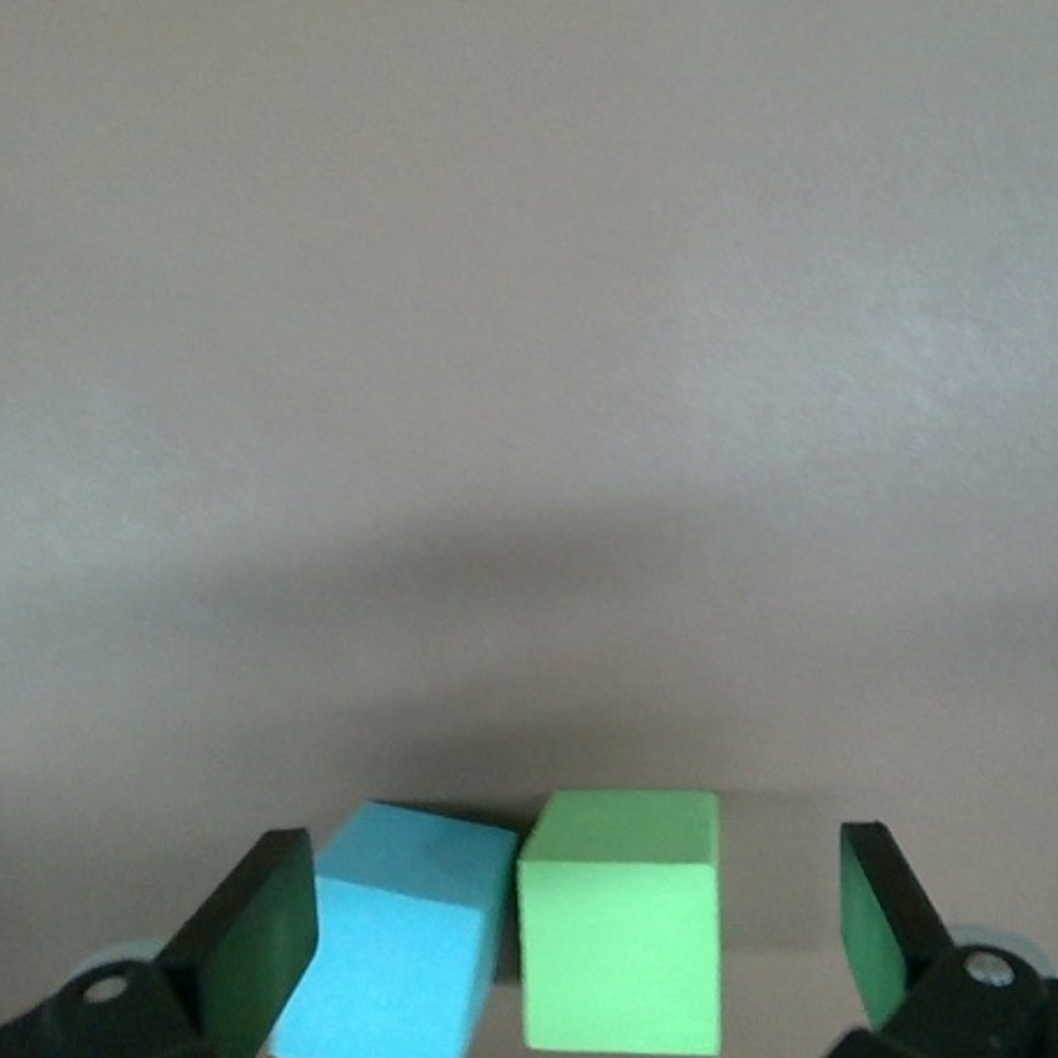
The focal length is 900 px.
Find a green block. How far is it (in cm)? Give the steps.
Position in the image: (620, 865)
Opposite edges: (520, 922), (719, 922)
Size in pixels = 719 - 520 = 199 px
Real size ~ 6.0 cm
Distance = focal length * real size / size in pixels = 900 * 6.0 / 199 = 27.1 cm
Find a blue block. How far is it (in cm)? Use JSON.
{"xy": [410, 883], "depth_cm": 28.1}
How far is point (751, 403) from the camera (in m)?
0.316
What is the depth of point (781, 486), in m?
0.317
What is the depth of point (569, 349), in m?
0.318
